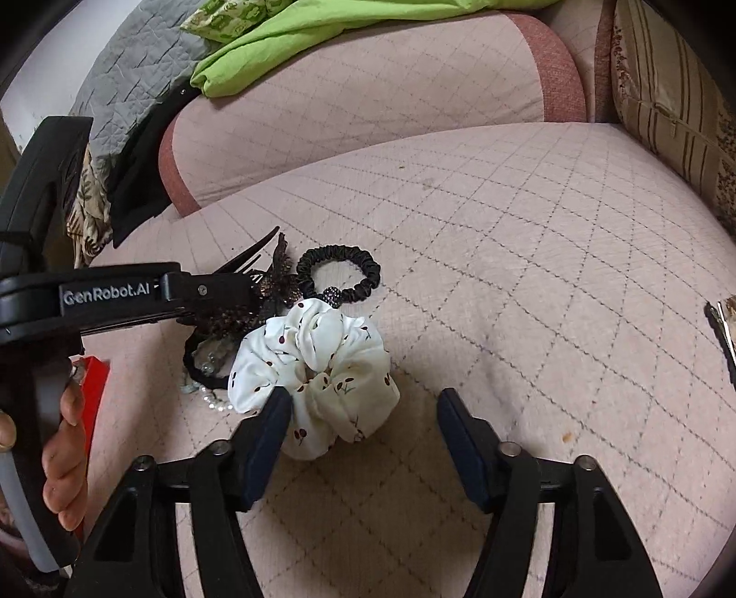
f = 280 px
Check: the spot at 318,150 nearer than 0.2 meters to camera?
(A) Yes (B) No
B
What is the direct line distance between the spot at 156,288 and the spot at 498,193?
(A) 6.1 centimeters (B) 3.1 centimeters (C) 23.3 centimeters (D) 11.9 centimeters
C
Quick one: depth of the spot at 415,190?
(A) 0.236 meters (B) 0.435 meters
A
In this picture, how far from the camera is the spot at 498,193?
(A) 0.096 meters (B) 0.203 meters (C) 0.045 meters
B
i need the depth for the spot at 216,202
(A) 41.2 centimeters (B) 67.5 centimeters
A
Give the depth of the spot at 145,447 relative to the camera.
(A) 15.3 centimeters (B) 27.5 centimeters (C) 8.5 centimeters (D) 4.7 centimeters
A
